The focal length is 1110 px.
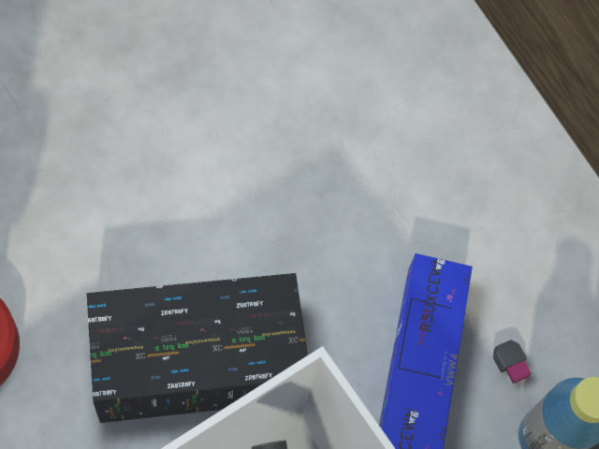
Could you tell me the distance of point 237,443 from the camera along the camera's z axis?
79.4 centimetres

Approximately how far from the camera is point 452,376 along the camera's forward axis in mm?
863

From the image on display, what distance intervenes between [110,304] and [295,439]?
0.178m

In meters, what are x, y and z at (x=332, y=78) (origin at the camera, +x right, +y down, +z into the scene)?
(0.030, -0.134, 1.011)

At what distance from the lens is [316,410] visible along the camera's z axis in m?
0.807

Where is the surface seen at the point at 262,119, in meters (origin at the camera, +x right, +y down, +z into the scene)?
(-0.033, -0.094, 0.988)

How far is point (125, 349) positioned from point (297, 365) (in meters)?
0.168

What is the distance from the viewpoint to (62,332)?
0.891 m

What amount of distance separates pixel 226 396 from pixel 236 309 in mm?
66

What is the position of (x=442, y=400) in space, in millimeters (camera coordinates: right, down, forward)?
(110, 136, 854)

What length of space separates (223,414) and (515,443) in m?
0.290

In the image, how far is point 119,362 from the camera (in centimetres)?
82.2

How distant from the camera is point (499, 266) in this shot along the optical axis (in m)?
0.946

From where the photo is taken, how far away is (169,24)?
102.2cm

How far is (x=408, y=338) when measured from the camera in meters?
0.873

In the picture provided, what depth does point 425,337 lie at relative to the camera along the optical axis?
0.874m

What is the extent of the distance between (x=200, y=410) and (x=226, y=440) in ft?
0.365
